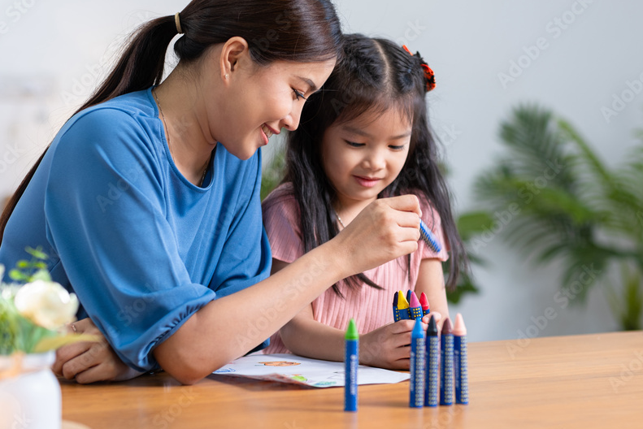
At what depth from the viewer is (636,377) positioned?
1185 millimetres

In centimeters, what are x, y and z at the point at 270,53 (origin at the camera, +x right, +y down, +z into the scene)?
(-8, -26, 118)

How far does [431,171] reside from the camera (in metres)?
1.74

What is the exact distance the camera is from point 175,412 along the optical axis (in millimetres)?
953

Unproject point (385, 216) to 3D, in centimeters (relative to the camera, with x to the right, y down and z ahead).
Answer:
(10, 0, 120)

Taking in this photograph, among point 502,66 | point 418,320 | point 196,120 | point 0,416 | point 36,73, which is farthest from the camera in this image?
point 502,66

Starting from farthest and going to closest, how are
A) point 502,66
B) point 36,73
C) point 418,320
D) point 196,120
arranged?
point 502,66 → point 36,73 → point 196,120 → point 418,320

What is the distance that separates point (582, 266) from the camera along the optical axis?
12.6ft

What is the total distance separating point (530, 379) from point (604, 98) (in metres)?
3.28

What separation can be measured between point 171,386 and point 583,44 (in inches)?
140

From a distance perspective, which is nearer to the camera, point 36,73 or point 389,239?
point 389,239

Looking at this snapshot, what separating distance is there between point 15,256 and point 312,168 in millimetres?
637

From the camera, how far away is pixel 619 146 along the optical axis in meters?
4.08

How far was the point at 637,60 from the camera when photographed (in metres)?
4.12

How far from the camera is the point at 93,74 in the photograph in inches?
133

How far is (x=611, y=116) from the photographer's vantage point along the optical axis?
408 cm

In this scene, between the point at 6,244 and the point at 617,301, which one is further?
the point at 617,301

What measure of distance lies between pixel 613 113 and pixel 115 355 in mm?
3605

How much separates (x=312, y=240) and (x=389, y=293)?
0.22 m

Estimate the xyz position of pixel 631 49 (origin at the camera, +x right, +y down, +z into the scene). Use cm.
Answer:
(171, -91, 410)

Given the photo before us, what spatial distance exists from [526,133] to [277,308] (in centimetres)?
303

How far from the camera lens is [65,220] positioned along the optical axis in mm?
1107

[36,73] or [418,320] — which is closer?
[418,320]
